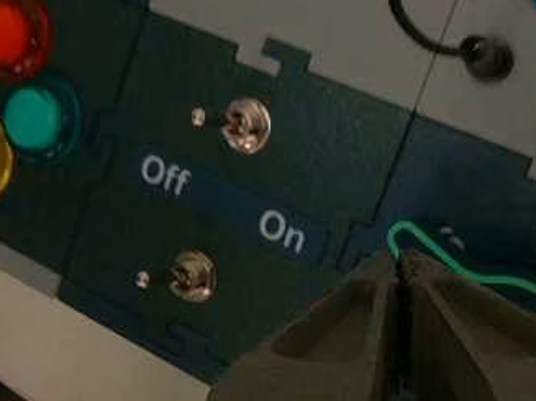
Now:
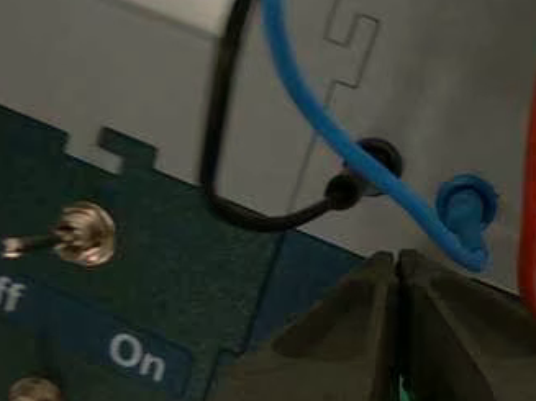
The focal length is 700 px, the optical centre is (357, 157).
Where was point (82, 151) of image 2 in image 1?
[249, 58]
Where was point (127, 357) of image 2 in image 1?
[273, 232]
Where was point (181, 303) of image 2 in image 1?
[322, 183]
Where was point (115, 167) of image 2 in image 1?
[274, 70]
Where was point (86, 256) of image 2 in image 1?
[245, 142]
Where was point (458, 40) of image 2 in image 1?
out of view
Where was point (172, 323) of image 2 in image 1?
[314, 200]
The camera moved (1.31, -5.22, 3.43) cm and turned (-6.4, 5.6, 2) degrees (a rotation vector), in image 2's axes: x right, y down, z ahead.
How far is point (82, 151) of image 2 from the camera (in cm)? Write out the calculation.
Same point in image 1: (249, 58)
Lens distortion: small
Without the rotation = (249, 58) rotated by (6.4, -5.6, -2) degrees = (169, -21)
Disparity in y = -21 - 151 = -172 px
Pixels from centre = -21 - 157 = -178 px
Depth = (focal length * move down - pixels from centre * move ahead) / disparity = (700 * (-5.22) - (-178) * 3.43) / (-172) = (-3654 - (-610.54)) / (-172) = -3043.46 / (-172) = 17.7 cm
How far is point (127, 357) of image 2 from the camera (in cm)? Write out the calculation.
Same point in image 1: (273, 232)
Lens distortion: small
Without the rotation = (273, 232) rotated by (6.4, -5.6, -2) degrees = (205, 158)
Disparity in y = 158 - 357 = -199 px
Pixels from centre = 158 - 157 = 1 px
Depth = (focal length * move down - pixels from centre * move ahead) / disparity = (700 * (-5.22) - 1 * 3.43) / (-199) = (-3654 - 3.43) / (-199) = -3657.43 / (-199) = 18.4 cm
